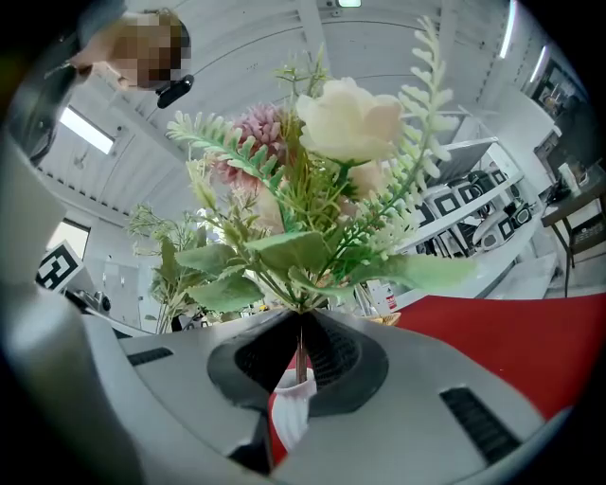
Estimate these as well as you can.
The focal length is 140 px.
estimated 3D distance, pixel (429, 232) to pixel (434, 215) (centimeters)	26.1
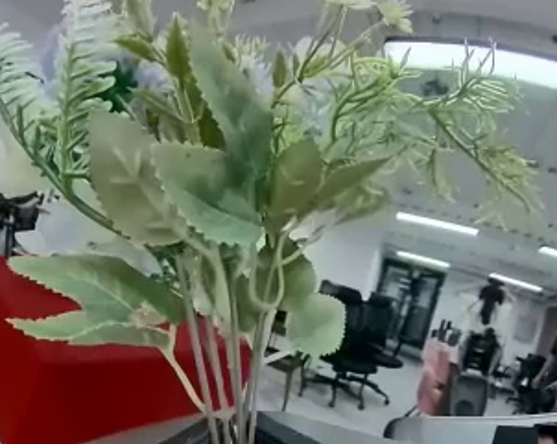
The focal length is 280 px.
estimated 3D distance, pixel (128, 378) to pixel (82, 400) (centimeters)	9.6
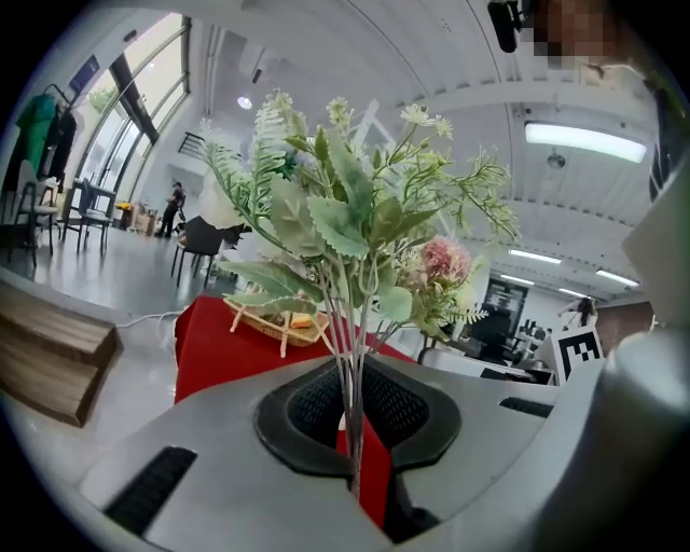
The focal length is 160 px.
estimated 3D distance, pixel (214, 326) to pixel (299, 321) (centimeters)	22.0
